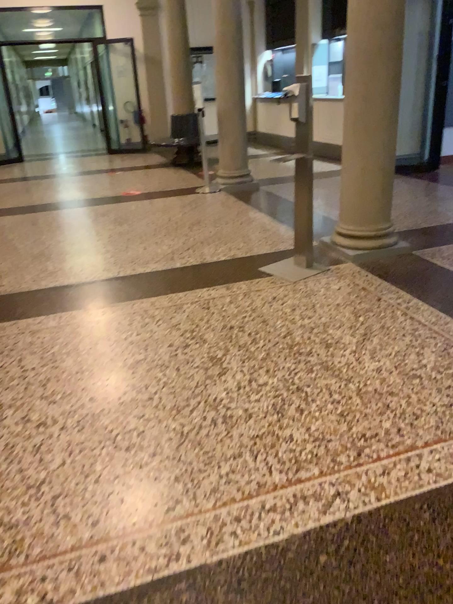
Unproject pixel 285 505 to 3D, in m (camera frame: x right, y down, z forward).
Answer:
(0.20, 0.71, 1.70)

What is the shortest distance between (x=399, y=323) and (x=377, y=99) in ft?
5.51

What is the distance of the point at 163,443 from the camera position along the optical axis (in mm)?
2039

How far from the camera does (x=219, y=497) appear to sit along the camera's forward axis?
1748 mm

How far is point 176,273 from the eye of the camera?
3.88 metres

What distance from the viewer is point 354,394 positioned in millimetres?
2295

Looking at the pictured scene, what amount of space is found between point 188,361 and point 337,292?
127 cm

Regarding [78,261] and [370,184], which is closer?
[370,184]

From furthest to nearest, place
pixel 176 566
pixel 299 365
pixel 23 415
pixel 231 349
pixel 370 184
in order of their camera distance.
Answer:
pixel 370 184 > pixel 231 349 > pixel 299 365 > pixel 23 415 > pixel 176 566

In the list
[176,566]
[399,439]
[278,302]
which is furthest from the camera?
[278,302]

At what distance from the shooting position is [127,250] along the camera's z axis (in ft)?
14.8

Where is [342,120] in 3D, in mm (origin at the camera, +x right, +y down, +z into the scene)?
(866, -1299, 3727)

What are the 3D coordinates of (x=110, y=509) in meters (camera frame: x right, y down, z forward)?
(-0.40, 0.74, 1.74)

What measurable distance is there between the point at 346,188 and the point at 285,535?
287 cm

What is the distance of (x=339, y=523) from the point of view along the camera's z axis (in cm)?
162

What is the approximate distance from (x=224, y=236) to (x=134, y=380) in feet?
7.88

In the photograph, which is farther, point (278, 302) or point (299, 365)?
point (278, 302)

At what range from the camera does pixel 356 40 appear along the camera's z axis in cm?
354

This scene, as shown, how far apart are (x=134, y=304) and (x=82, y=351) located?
2.23 feet

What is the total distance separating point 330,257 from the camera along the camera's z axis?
13.0ft

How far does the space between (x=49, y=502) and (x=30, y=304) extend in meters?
2.01

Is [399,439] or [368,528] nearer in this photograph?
[368,528]

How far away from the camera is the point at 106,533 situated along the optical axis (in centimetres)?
164
